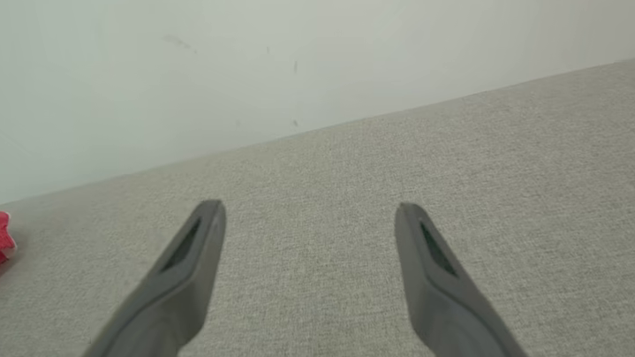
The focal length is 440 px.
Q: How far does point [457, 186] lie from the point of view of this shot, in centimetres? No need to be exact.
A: The camera is 28 centimetres from point [457, 186].
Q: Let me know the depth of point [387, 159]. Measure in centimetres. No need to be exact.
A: It's about 33 centimetres away.
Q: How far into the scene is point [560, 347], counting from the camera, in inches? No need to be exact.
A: Roughly 7 inches.
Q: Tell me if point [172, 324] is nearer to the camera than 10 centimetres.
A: Yep
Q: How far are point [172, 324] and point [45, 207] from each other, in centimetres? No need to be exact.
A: About 43 centimetres, straight-line.
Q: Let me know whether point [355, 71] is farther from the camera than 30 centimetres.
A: Yep
